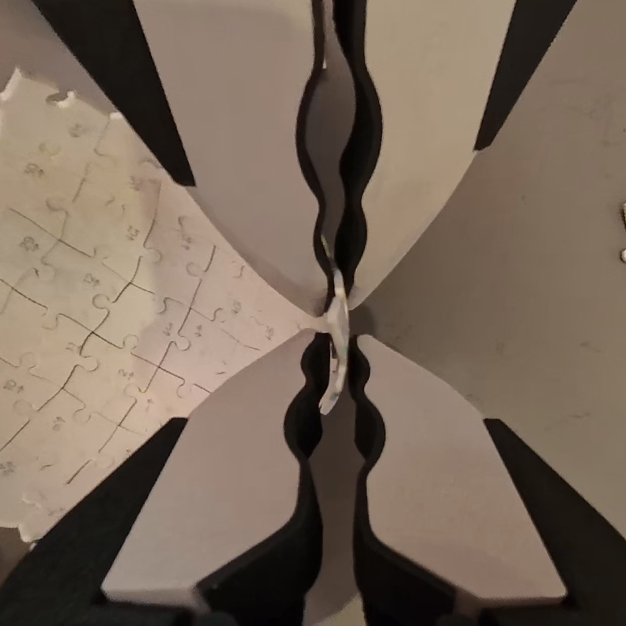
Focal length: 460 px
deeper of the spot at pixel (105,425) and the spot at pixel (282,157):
The spot at pixel (105,425).
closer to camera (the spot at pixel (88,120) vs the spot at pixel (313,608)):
The spot at pixel (88,120).
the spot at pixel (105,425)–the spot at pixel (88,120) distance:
9.8 cm.
